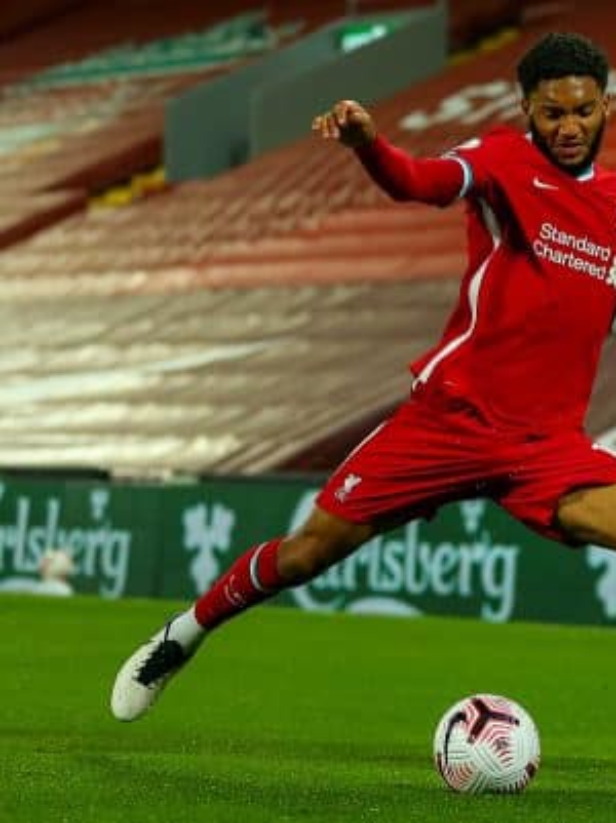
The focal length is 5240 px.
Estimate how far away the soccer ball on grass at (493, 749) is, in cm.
1172.7
